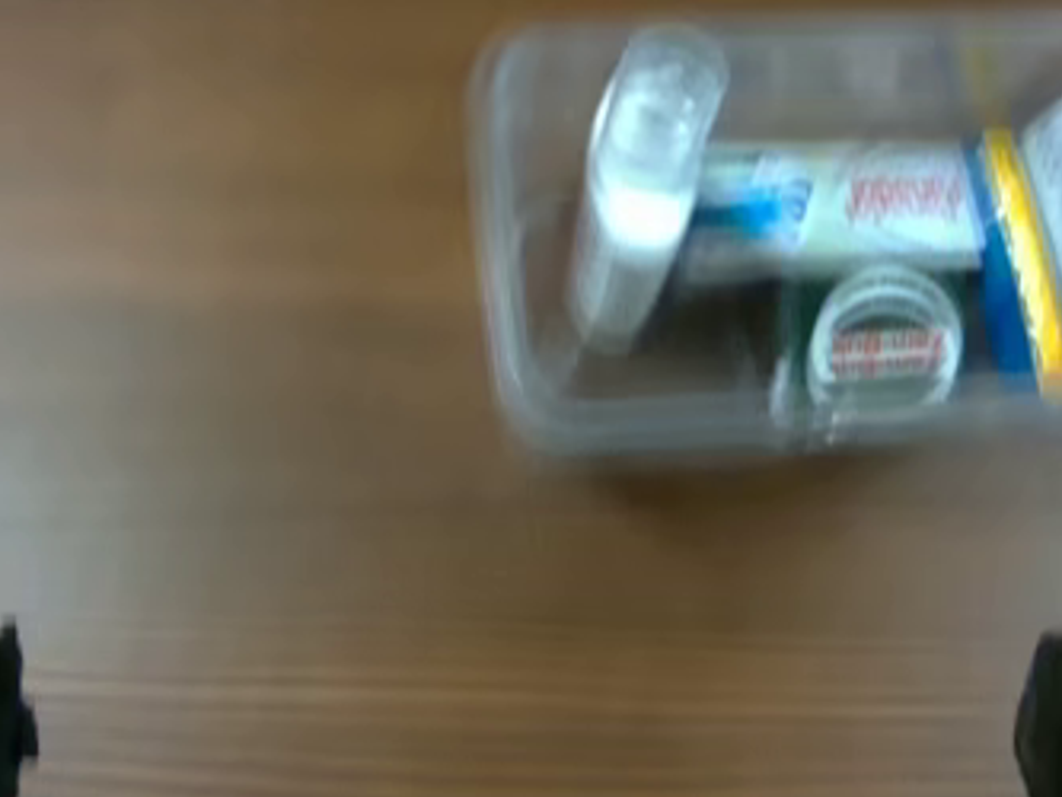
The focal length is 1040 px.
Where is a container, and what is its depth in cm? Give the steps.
Position in the image: (534, 365)
Endpoints: (968, 12), (981, 426)
Size in pixels = √((981 − 968)² + (426 − 12)²) = 414 px
Actual size ≈ 15.1 cm
Distance = focal length × actual size ÷ size in pixels = 1040 × 15.1 ÷ 414 = 37.9 cm
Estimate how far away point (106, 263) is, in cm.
39.8
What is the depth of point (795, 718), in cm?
36.5
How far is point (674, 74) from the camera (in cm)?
28.3
